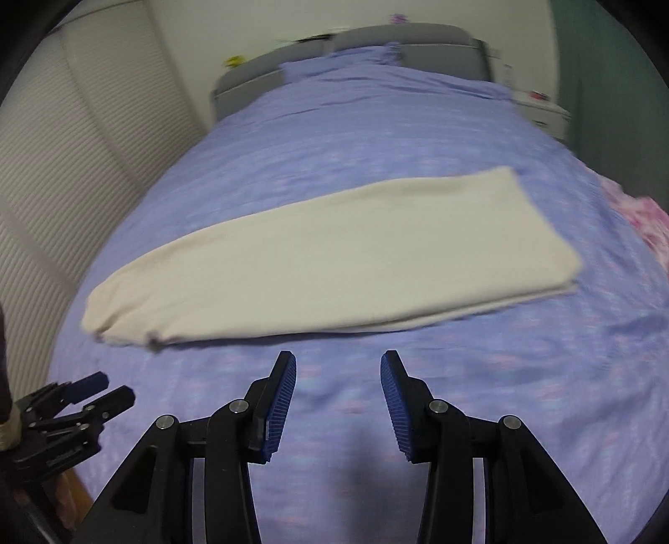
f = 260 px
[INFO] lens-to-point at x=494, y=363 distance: 216 mm
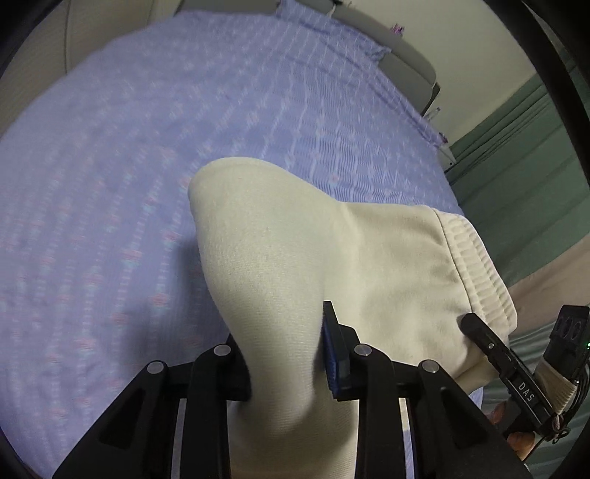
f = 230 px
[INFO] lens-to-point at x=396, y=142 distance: 685 mm
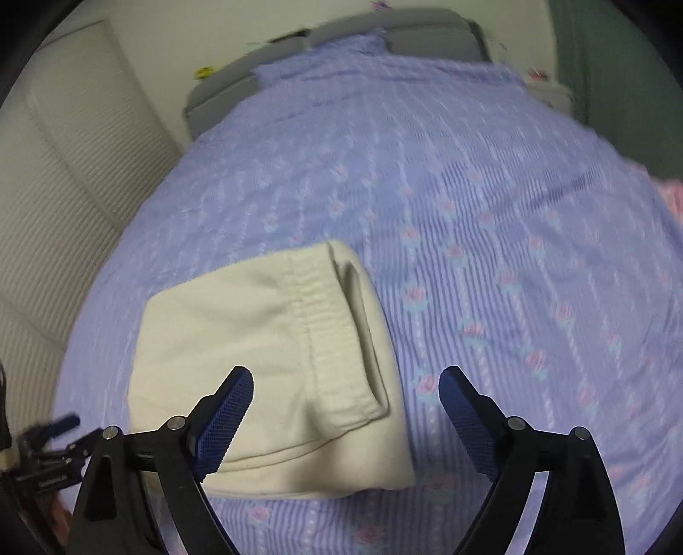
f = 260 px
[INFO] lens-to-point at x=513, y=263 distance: 207 mm
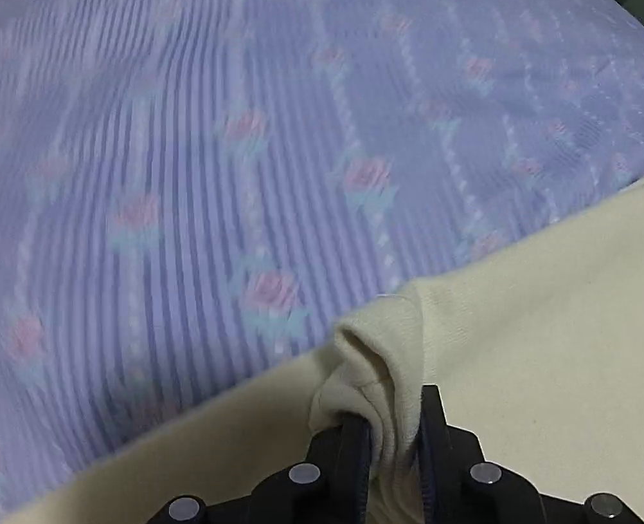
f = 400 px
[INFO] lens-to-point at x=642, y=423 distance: 112 mm
